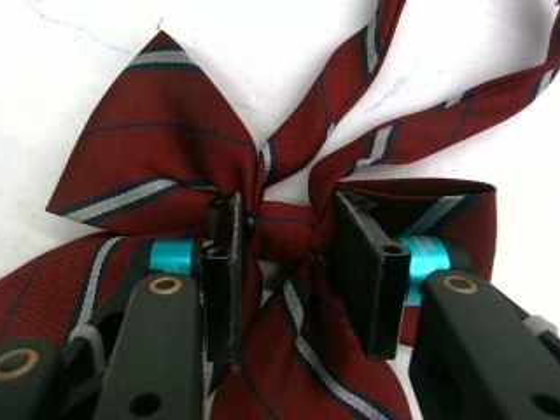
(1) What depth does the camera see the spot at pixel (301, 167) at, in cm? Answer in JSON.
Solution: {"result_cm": 10}
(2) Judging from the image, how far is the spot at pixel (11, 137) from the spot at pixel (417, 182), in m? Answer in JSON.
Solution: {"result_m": 0.12}
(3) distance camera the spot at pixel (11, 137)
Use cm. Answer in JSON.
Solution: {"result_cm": 11}
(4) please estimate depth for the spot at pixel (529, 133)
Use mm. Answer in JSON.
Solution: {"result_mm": 123}
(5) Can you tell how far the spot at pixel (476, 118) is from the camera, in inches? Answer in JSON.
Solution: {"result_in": 4}
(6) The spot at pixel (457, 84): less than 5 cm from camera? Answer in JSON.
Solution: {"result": false}
